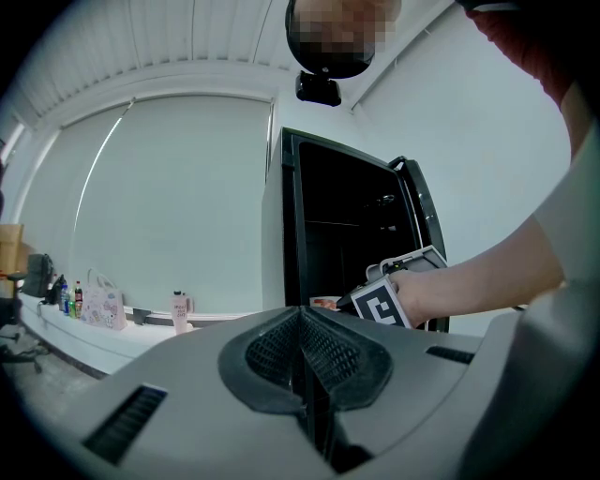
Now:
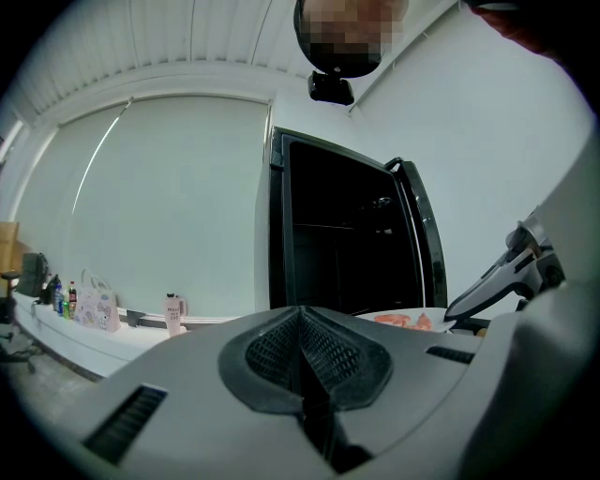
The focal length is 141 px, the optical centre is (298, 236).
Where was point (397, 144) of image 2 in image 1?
[399, 142]
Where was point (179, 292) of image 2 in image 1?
[186, 290]
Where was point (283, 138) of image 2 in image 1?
[292, 138]
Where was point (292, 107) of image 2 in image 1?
[295, 105]
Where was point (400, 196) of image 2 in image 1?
[404, 194]
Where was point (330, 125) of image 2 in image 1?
[333, 123]
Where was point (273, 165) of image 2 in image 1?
[284, 165]
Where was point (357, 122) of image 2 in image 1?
[360, 120]
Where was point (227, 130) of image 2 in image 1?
[231, 130]
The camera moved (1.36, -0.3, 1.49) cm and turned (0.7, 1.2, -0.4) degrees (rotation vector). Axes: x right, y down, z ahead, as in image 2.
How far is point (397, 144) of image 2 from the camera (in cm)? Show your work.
Same point in image 1: (399, 142)
Lens distortion: too large to triangulate
Depth ≈ 110.4 cm
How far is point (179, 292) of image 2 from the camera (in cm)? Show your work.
Same point in image 1: (186, 290)
Lens distortion: too large to triangulate
Depth ≈ 85.0 cm
